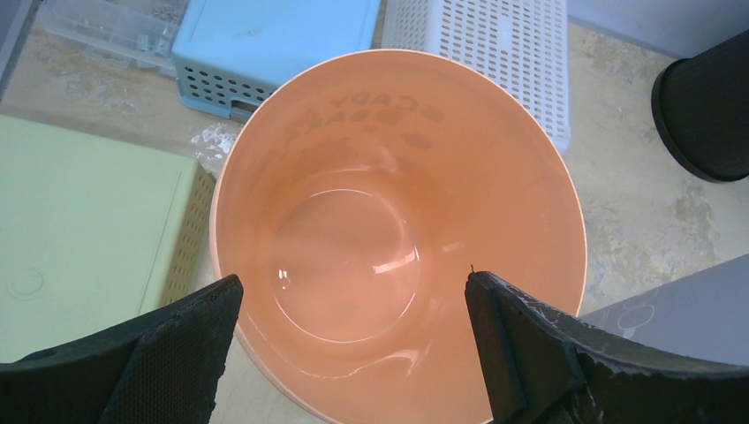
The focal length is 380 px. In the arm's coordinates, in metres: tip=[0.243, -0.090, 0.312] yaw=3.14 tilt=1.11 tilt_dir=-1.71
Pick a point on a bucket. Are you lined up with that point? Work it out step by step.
Bucket: pixel (394, 185)
Going straight down, the gripper lands at: (300, 303)
Gap right in the picture ≈ 0.099 m
Gap up in the picture ≈ 0.136 m
Picture right, in the arm's axes = (cos(yaw), sin(yaw)) = (cos(3.14), sin(3.14)) = (-1.000, 0.002)
Picture up, in the arm's axes = (-sin(yaw), cos(yaw)) = (-0.002, -1.000)
Move = gap right × picture right + gap up × picture up = 0.099 × (-1.000, 0.002) + 0.136 × (-0.002, -1.000) = (-0.099, -0.136) m
Target = tip + move = (0.243, -0.090) + (-0.099, -0.136) = (0.144, -0.226) m
Length of the move = √((-0.099)² + (-0.136)²) = 0.168 m
Lined up (within 0.02 m)? 0.168 ≥ 0.02, so no
